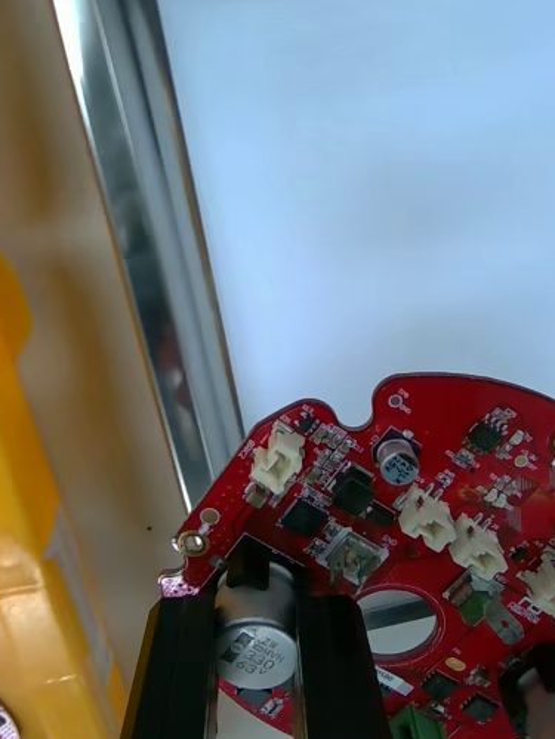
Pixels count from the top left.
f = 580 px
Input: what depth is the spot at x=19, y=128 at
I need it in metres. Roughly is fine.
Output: 0.17 meters
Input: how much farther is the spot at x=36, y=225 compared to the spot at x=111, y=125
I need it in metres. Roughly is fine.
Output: 0.04 meters
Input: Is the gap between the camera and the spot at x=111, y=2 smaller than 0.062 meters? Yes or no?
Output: no
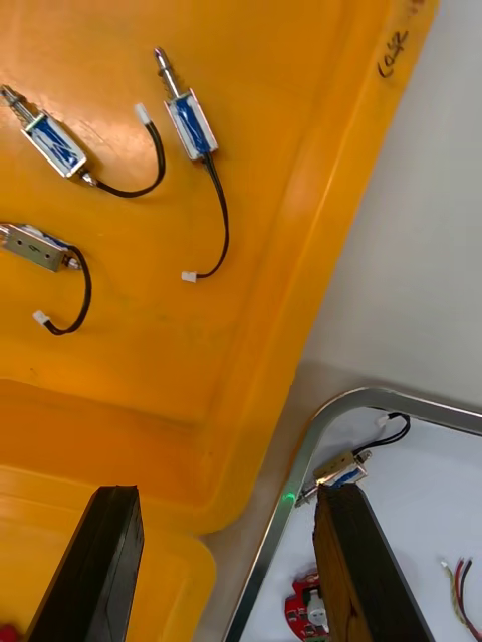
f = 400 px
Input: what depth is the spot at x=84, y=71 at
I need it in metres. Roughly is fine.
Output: 0.20 meters
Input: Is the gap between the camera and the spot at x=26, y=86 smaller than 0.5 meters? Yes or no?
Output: yes
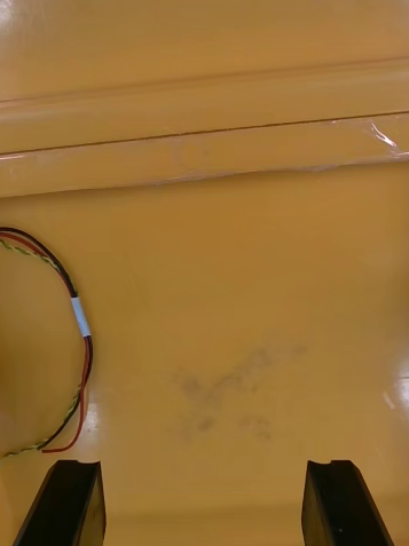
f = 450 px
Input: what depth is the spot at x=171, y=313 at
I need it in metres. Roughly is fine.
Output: 0.25 meters
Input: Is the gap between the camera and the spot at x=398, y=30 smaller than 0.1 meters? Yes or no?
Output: no
